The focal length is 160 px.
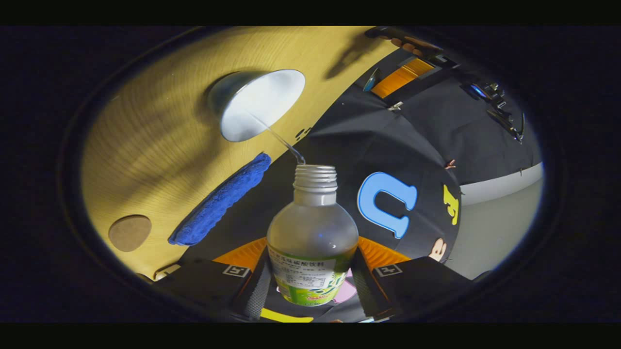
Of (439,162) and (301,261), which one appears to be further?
(439,162)

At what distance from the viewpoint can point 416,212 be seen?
0.534 meters

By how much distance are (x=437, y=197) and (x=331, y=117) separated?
614 millimetres

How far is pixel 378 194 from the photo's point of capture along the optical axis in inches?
21.46

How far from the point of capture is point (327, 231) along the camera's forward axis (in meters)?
0.085

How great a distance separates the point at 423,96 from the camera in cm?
45.3

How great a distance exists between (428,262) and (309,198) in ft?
0.311

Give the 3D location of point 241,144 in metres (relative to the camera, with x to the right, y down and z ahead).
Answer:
(-0.109, -0.061, 0.217)

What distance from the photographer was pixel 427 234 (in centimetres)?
53.3

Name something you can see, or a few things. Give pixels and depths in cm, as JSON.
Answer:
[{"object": "tipped bottle", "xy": [313, 237], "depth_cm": 8.3}]

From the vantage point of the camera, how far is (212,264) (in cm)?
6.6

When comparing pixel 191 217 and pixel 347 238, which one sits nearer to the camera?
pixel 347 238

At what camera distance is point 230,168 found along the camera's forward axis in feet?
0.809

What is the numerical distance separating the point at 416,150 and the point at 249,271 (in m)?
0.670

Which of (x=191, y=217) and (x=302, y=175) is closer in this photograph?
(x=302, y=175)

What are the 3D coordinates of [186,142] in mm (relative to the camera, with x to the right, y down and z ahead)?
(-116, -38, 105)

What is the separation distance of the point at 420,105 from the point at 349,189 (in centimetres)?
52.9

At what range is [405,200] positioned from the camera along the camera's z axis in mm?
533
